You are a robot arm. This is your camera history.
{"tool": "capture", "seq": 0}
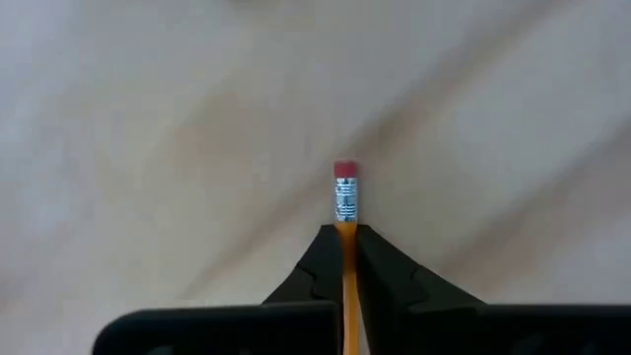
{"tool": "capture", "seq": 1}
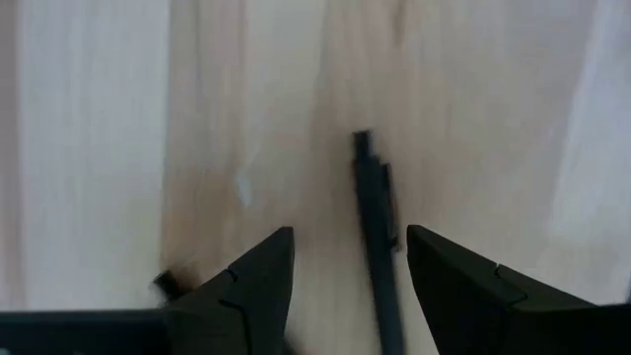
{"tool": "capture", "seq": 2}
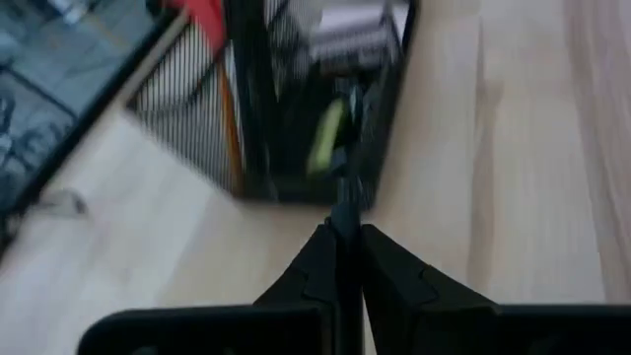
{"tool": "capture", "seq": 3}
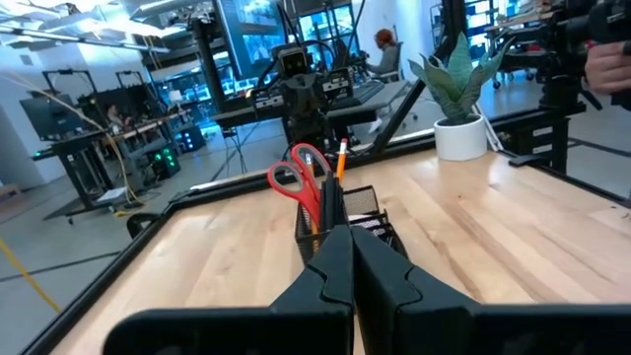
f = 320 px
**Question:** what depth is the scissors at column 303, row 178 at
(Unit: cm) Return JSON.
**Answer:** {"result_cm": 37.9}

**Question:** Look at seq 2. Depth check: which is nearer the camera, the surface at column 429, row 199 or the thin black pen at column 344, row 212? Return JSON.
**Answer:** {"result": "thin black pen at column 344, row 212"}

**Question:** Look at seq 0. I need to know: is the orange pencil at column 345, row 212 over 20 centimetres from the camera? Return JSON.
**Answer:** {"result": false}

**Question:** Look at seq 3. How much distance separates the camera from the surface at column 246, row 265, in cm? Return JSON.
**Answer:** {"result_cm": 46.8}

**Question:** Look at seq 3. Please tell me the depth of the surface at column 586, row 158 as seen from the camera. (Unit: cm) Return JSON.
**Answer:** {"result_cm": 228.7}

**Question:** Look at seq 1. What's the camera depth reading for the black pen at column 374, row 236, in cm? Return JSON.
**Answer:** {"result_cm": 11.9}

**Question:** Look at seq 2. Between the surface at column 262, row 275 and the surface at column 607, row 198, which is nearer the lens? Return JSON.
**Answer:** {"result": "surface at column 607, row 198"}

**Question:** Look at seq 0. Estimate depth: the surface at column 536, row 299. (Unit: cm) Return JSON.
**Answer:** {"result_cm": 10.0}

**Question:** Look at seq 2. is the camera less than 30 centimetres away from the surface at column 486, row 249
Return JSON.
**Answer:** {"result": true}

